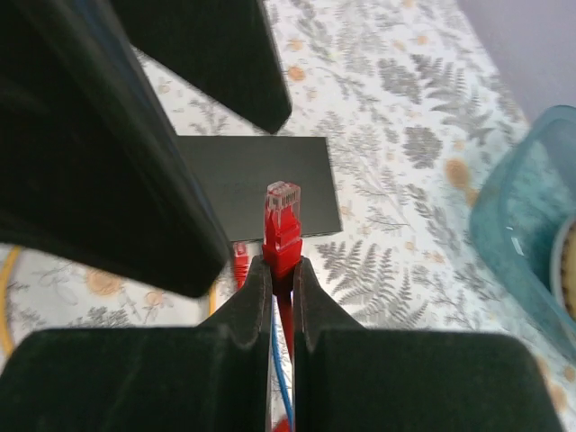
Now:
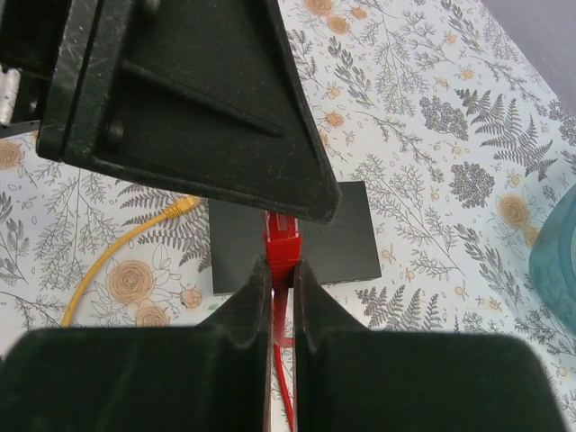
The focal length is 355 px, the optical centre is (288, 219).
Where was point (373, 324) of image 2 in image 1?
[333, 277]
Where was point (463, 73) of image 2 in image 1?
[419, 38]
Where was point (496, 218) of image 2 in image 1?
[442, 179]
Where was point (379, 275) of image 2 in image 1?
[339, 230]
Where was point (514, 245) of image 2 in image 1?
[456, 204]
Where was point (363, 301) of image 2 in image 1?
[323, 255]
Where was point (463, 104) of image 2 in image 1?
[418, 69]
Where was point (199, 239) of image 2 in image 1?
hidden
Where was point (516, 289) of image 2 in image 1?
[457, 244]
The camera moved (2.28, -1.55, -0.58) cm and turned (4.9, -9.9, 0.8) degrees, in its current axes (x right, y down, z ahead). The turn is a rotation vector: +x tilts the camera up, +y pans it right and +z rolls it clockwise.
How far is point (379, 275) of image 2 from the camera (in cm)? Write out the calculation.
In image 1: (339, 230)
Lens distortion: small
With the camera's turn undone = (339, 230) rotated by (-4.9, 9.9, -0.8) degrees = (405, 261)
Parallax in x = 405 - 379 = 26 px
Pixels from centre = 405 - 288 = 117 px
Depth = (focal length * move right - pixels from centre * move ahead) / parallax = (355 * 2.28 - 117 * (-0.58)) / 26 = (809.4 - (-67.86)) / 26 = 877.26 / 26 = 33.7 cm
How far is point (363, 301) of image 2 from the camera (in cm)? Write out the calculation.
In image 1: (323, 255)
Lens distortion: small
With the camera's turn undone = (323, 255) rotated by (-4.9, 9.9, -0.8) degrees = (388, 287)
Parallax in x = 388 - 363 = 25 px
Pixels from centre = 388 - 288 = 100 px
Depth = (focal length * move right - pixels from centre * move ahead) / parallax = (355 * 2.28 - 100 * (-0.58)) / 25 = (809.4 - (-58)) / 25 = 867.4 / 25 = 34.7 cm
